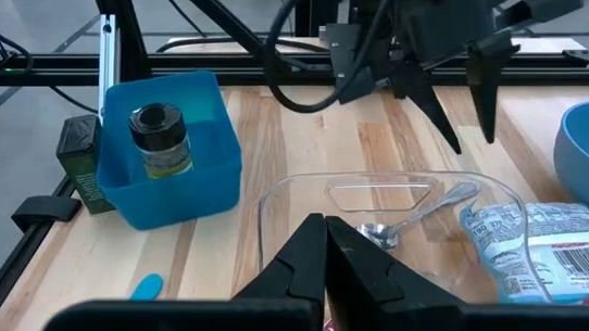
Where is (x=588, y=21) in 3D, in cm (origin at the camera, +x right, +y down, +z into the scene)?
(256.9, -126.4, 309.8)

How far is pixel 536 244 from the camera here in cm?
27.7

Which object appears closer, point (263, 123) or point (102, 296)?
point (102, 296)

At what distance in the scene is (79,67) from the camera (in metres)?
0.573

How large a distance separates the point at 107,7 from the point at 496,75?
47.0 cm

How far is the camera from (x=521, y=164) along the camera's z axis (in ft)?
1.352

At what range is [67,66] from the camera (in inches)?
22.56

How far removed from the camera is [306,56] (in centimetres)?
58.0

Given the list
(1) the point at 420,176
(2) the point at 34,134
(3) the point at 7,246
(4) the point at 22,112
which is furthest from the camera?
(4) the point at 22,112

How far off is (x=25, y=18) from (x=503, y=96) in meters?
3.845

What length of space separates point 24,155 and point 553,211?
2098 millimetres

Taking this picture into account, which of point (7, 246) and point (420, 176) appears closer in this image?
point (420, 176)

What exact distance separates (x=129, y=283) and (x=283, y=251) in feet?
0.894

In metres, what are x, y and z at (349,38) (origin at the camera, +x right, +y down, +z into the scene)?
(0.093, -0.216, 0.603)

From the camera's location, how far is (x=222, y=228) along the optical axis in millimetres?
343

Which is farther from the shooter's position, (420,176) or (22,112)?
(22,112)

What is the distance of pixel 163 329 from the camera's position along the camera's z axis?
0.034m

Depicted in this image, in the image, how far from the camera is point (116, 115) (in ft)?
1.318

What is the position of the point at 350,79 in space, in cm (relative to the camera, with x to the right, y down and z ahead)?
(4.6, -7.1, 29.4)

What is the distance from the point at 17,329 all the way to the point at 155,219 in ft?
0.424

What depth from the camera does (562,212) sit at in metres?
0.304

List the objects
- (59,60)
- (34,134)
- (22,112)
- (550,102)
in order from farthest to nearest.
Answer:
(22,112) > (34,134) > (59,60) > (550,102)

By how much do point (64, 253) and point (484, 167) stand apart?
0.447 meters
